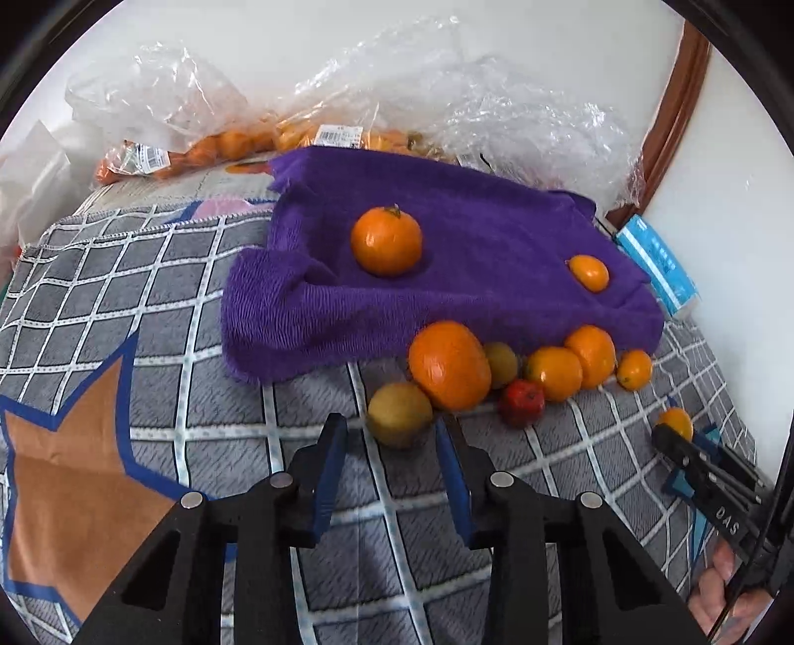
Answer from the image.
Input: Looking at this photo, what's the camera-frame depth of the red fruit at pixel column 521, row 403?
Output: 13.5cm.
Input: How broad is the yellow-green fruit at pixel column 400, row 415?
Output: 2.6cm.
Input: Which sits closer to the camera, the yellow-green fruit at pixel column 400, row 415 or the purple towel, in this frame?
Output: The yellow-green fruit.
